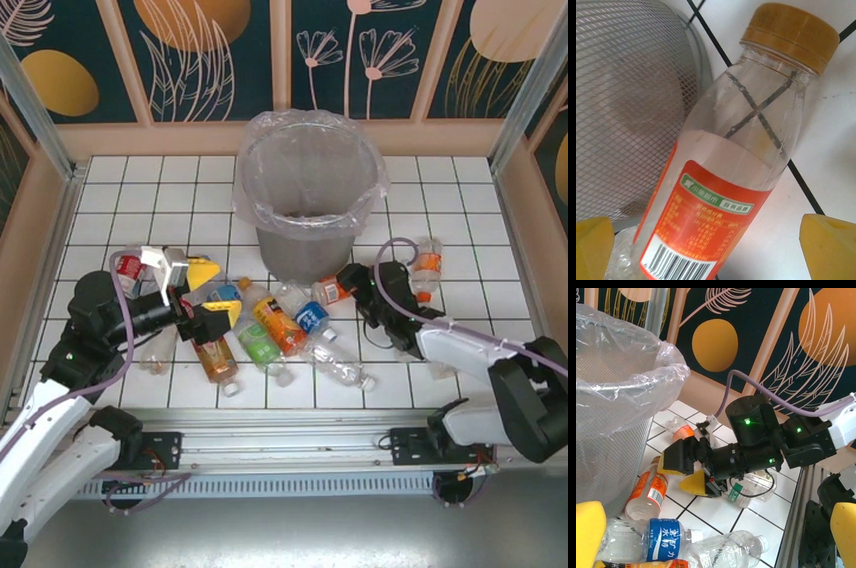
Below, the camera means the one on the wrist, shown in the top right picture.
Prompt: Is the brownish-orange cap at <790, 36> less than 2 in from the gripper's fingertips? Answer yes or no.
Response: no

